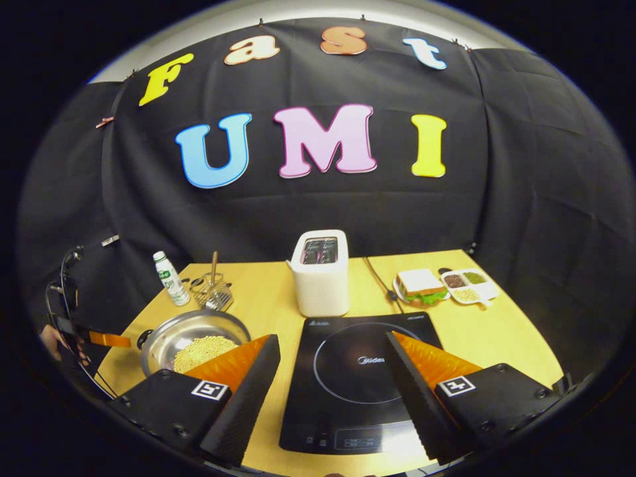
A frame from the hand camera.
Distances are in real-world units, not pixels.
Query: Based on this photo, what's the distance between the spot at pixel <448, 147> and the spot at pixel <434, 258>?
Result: roughly 53.5 cm
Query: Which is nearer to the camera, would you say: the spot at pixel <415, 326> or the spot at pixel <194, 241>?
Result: The spot at pixel <415, 326> is nearer.
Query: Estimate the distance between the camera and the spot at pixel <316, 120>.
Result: Depth: 66.9 cm.
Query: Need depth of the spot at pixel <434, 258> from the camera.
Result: The spot at pixel <434, 258> sits about 69.3 cm away.
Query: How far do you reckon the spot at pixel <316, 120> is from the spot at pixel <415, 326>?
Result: Somewhere around 78.1 cm.
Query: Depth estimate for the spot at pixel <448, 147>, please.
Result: The spot at pixel <448, 147> sits about 69.3 cm away.
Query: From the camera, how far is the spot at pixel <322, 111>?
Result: The camera is 65.5 cm from the spot at pixel <322, 111>.
